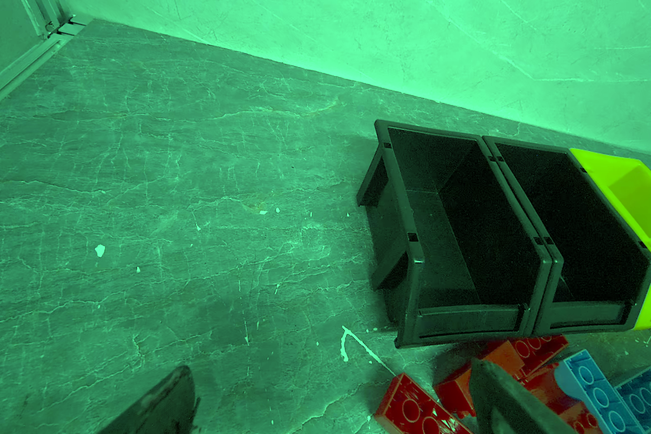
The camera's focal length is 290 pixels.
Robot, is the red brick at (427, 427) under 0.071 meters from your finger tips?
nope
